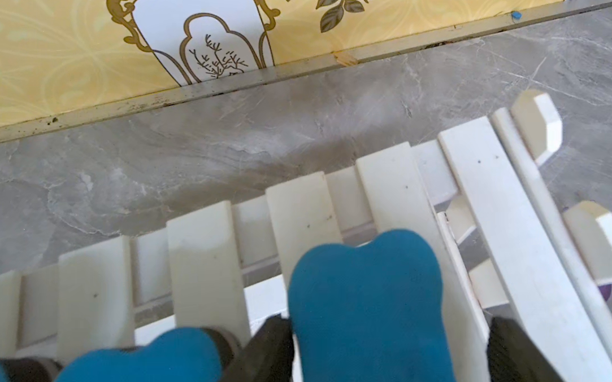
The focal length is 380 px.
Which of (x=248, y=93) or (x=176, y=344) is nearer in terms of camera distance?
(x=176, y=344)

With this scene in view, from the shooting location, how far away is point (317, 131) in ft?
1.47

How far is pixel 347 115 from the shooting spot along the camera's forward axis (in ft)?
1.47

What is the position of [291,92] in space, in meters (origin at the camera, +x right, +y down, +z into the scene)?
(-0.016, -0.116, 0.470)

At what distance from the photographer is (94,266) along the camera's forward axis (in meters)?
0.13

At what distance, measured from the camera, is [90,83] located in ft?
1.61

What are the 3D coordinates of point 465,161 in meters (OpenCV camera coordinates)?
(0.055, -0.010, 0.123)

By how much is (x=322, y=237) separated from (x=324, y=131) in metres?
0.33

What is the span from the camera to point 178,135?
1.559 feet

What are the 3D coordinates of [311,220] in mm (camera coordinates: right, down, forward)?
(3, 8, 126)

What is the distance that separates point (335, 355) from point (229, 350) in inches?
1.26

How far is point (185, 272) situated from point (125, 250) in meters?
0.02

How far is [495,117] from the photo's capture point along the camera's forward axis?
0.12 m

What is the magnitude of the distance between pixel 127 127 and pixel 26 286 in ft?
1.26

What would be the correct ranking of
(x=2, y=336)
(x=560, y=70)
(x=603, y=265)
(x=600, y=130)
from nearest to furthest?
(x=603, y=265) → (x=2, y=336) → (x=600, y=130) → (x=560, y=70)

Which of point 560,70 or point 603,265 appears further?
point 560,70

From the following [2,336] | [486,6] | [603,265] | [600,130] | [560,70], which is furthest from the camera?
[486,6]

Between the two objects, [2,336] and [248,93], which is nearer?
[2,336]

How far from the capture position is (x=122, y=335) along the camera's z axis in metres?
0.13

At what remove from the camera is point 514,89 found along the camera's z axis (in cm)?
42.0

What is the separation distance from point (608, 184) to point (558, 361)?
0.38 metres

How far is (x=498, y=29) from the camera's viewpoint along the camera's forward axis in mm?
455

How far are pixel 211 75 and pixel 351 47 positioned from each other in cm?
18.5
